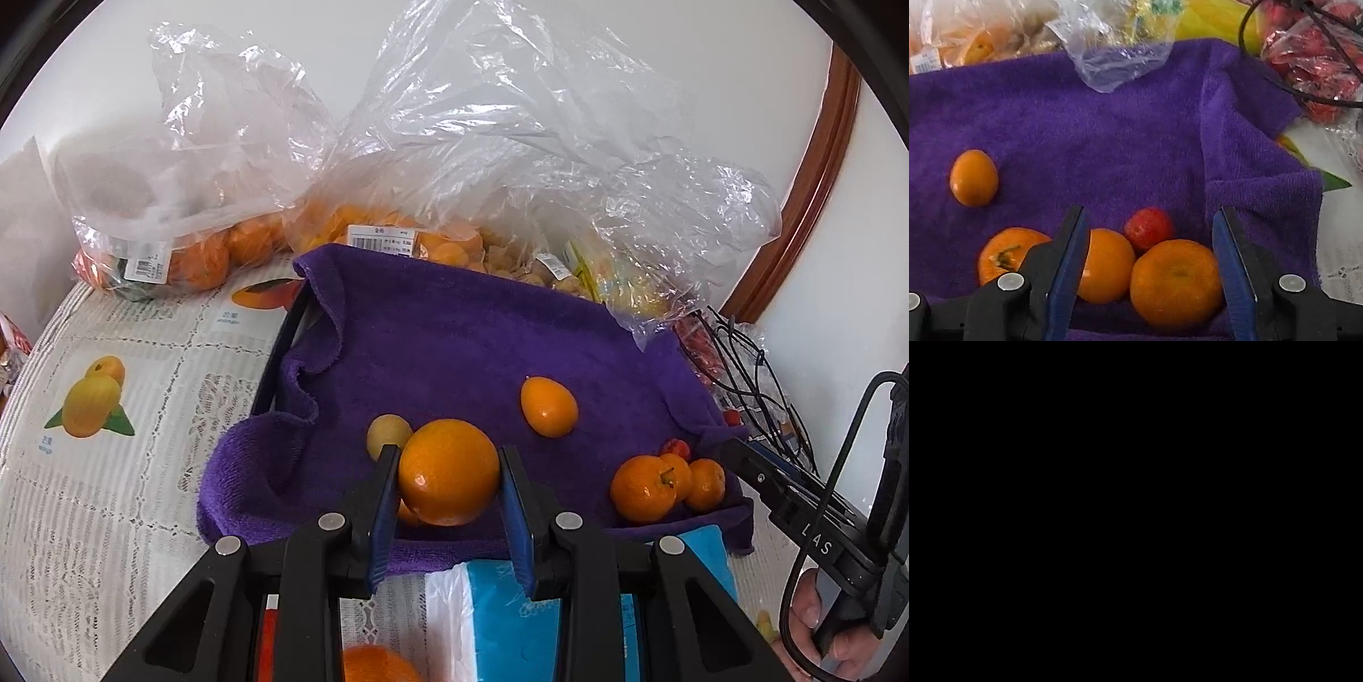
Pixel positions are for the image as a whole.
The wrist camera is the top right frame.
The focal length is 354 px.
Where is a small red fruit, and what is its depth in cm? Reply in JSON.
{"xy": [1149, 229], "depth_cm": 16.3}
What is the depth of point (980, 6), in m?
0.27
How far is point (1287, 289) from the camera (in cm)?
7.0
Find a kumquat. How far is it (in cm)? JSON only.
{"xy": [974, 177], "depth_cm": 19.5}
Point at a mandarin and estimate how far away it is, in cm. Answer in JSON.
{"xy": [1177, 283], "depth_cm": 13.2}
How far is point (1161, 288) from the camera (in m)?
0.13
